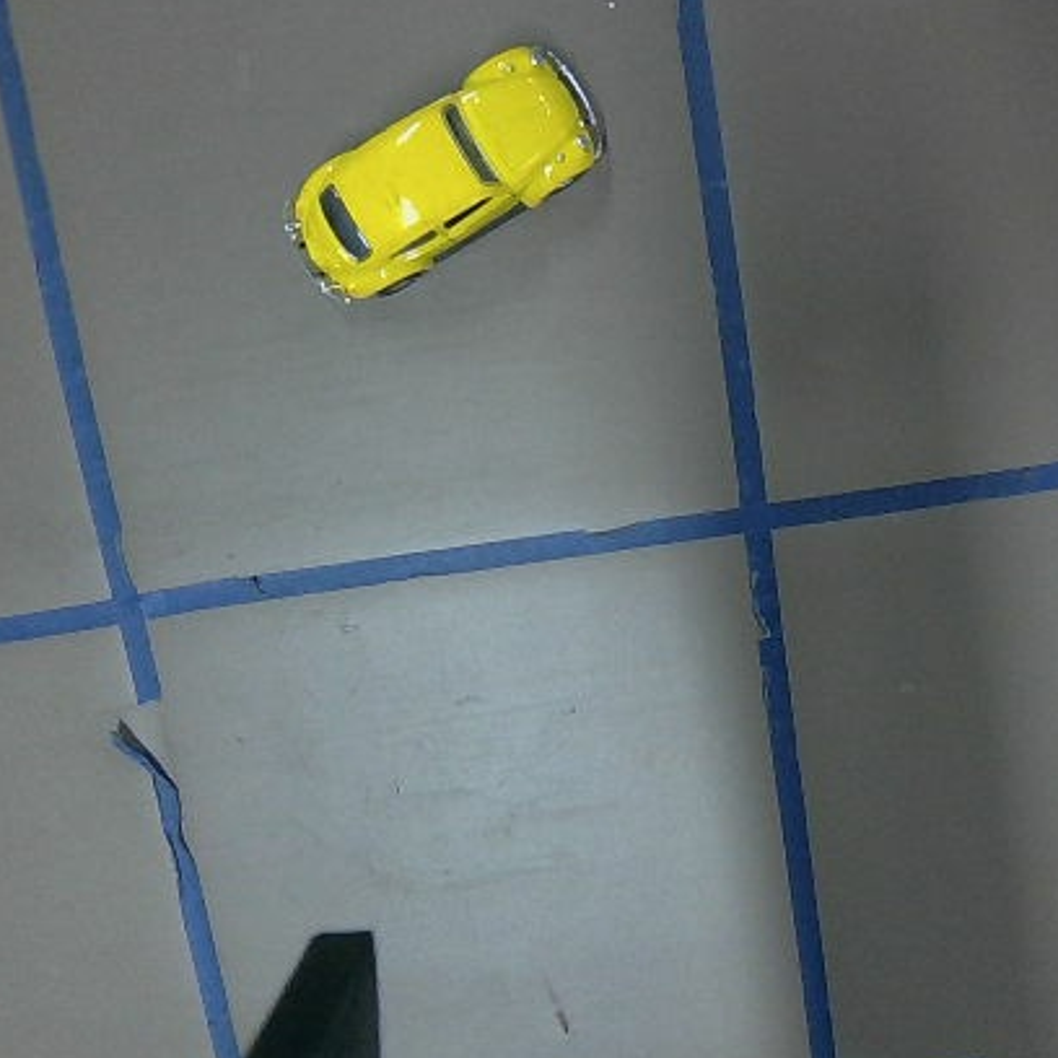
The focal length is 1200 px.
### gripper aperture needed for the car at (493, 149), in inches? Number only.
1.7

